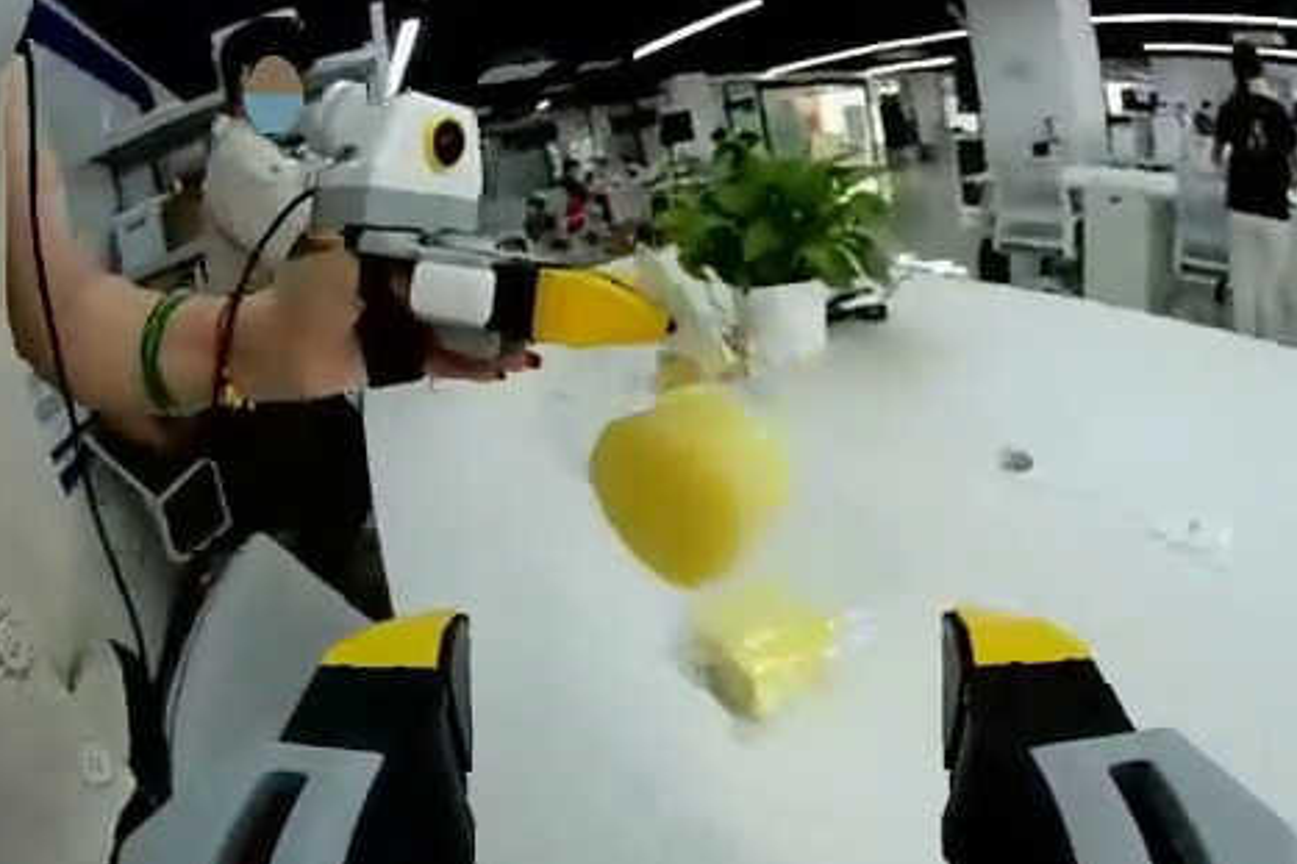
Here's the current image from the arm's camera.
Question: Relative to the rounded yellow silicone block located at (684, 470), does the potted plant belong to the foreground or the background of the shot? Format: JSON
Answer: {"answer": "the background"}

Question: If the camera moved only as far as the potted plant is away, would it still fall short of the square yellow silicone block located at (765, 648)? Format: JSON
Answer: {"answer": "no"}

